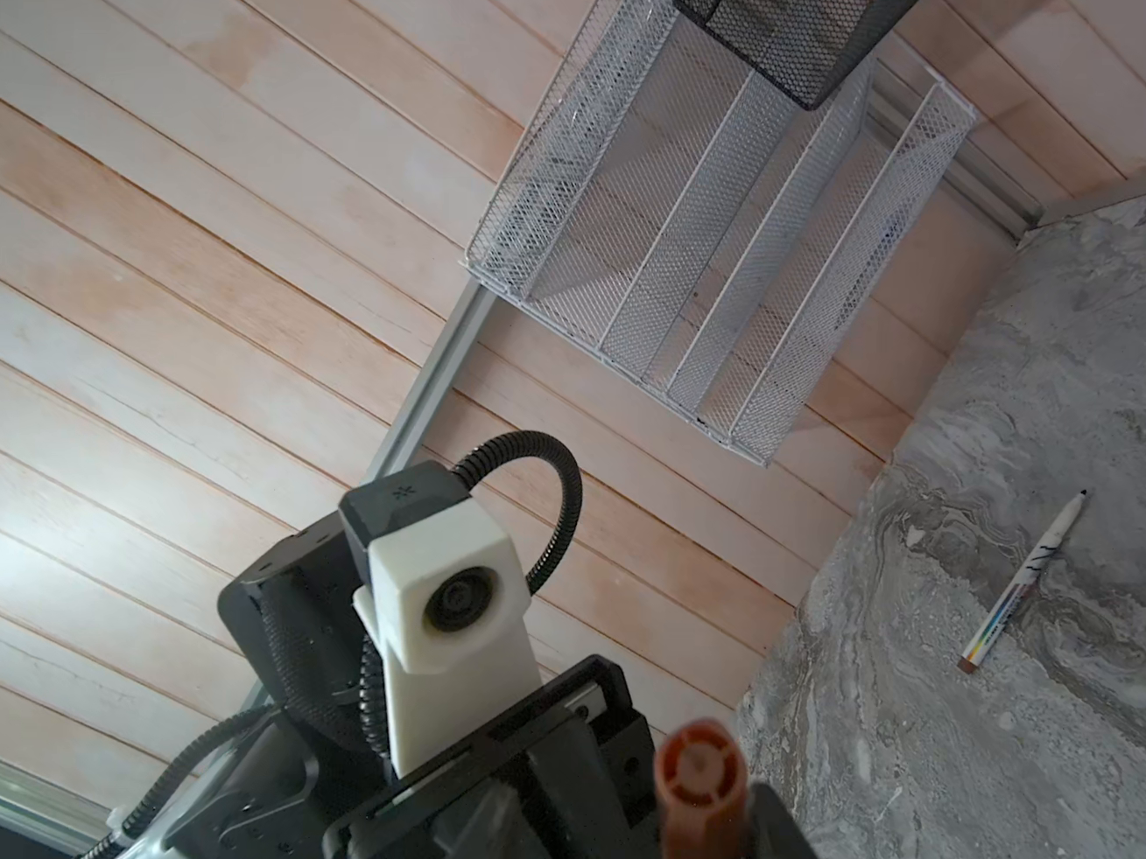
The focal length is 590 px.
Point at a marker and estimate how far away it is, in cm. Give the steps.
Location: (1049, 545)
Edge pixels: (963, 671), (1086, 491)
Size in the image = sqrt((1086 - 963)^2 + (671 - 491)^2) = 218 px
Physical size: about 13.3 cm
Distance from the camera = focal length * physical size / size in the image = 590 * 13.3 / 218 = 36.0 cm
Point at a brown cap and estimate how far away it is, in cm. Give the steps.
Location: (699, 764)
Edge pixels: (663, 849), (743, 849)
Size in the image = 743 - 663 = 80 px
Physical size: about 1.1 cm
Distance from the camera = focal length * physical size / size in the image = 590 * 1.1 / 80 = 8.1 cm
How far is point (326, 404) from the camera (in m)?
0.595
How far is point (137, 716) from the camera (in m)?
0.626
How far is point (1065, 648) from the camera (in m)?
0.337
